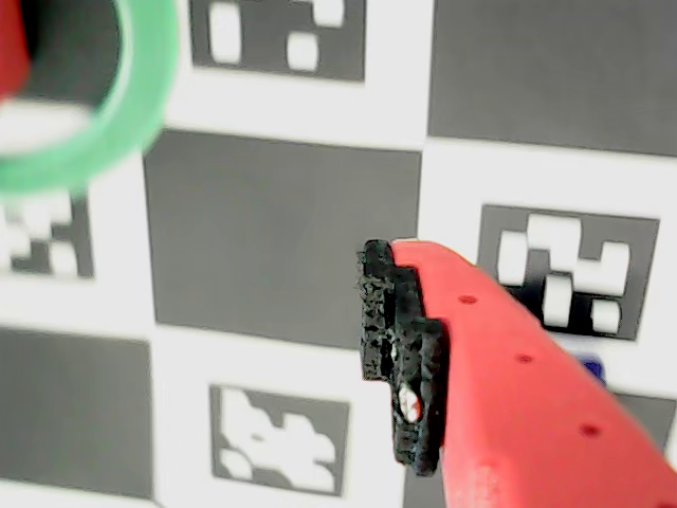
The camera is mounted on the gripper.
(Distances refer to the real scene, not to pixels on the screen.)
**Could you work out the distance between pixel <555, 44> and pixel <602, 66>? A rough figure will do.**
Approx. 1 centimetre

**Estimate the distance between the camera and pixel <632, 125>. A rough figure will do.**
Approx. 13 centimetres

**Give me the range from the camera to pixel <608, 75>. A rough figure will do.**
Approx. 12 centimetres

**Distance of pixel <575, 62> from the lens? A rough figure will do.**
Approx. 12 centimetres

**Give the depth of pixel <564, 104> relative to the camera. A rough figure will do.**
Approx. 13 centimetres

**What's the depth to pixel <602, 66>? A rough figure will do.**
Approx. 12 centimetres

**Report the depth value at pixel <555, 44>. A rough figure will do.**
Approx. 12 centimetres

